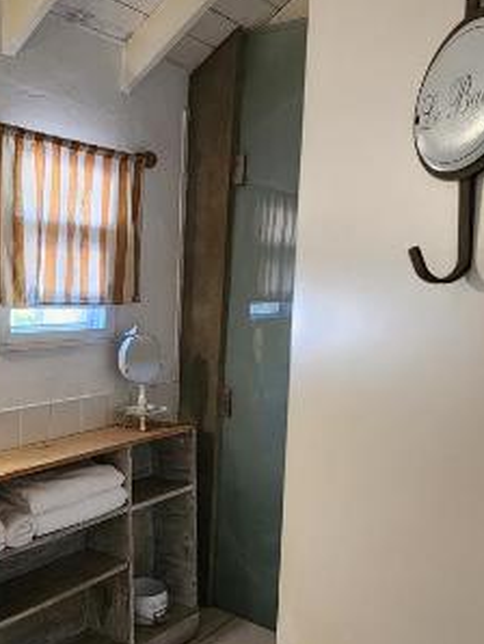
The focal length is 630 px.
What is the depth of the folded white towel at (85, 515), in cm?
207.0
